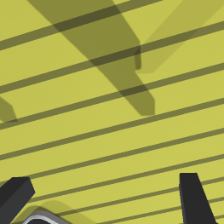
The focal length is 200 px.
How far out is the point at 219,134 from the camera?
12.3 cm

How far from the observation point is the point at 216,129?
122 millimetres

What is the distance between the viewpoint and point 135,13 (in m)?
0.11

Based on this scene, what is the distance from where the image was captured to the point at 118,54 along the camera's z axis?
0.12m
